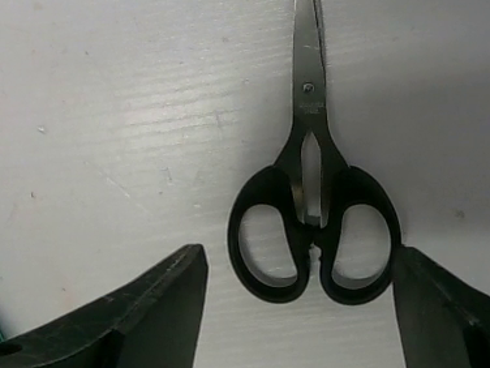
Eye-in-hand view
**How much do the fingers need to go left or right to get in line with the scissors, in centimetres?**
right: 1.6

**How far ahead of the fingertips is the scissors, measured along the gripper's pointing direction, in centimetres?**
2.6

